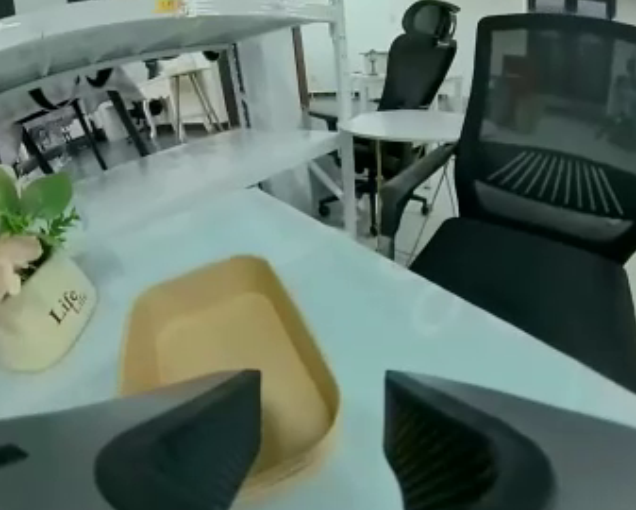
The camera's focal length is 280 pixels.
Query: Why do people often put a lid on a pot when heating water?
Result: A lid keeps heat and steam in, so the water boils sooner.
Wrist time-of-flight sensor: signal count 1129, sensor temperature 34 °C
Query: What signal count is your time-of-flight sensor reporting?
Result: The time-of-flight sensor is reporting a signal count of 1129.
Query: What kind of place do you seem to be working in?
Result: It looks like an indoor office or workroom with tables and desk chairs.
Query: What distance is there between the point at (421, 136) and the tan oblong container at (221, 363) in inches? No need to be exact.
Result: 26 inches.
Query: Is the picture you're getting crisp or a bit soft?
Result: It's a bit soft, with fine details looking slightly blurred.
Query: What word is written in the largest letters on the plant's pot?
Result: The largest word on the pot is "Life".
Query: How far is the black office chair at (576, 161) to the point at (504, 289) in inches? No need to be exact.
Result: 13 inches.
